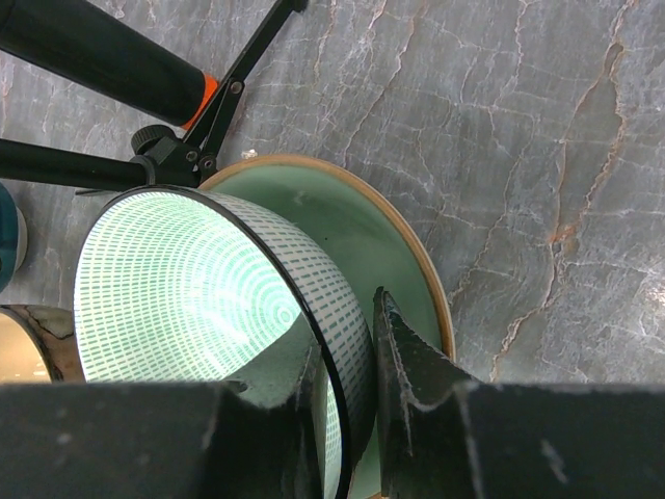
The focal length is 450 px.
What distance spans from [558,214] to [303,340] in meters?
0.116

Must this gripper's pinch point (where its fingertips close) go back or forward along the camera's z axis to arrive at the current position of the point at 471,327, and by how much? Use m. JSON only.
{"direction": "forward", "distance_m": 0.031}

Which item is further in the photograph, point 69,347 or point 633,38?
point 69,347

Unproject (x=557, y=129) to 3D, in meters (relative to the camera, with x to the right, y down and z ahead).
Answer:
(0.085, -0.045, 0.163)

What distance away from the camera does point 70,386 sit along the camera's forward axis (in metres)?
0.036

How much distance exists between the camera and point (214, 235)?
156 millimetres

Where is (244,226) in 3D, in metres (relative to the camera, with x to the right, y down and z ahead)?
(-0.020, -0.005, 0.107)

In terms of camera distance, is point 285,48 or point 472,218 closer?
point 472,218

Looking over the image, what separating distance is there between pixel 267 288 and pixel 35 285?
0.280m

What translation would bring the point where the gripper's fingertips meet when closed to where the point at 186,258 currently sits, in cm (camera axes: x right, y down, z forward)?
(-5.8, -1.4, 1.2)

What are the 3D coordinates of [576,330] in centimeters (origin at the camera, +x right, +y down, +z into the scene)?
(9.0, 3.0, 16.0)

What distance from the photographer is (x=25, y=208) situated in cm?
35.9

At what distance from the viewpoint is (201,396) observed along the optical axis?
3.5cm

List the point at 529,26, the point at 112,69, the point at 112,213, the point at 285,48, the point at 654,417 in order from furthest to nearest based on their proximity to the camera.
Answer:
1. the point at 285,48
2. the point at 112,69
3. the point at 529,26
4. the point at 112,213
5. the point at 654,417

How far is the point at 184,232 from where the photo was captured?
0.508 ft

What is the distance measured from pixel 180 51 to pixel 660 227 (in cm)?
26.0

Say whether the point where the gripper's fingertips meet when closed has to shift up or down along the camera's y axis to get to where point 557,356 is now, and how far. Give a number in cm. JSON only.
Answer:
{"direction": "down", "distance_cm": 2.3}

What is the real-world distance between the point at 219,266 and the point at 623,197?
0.145 metres

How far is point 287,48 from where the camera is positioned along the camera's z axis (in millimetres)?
228

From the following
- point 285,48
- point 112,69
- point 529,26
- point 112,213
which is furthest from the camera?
point 285,48

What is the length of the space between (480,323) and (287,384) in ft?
0.403

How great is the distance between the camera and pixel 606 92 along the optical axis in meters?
0.155

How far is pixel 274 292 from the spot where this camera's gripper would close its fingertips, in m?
0.029

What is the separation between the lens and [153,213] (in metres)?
0.142

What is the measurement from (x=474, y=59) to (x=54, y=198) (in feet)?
1.009

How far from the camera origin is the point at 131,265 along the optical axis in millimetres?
156
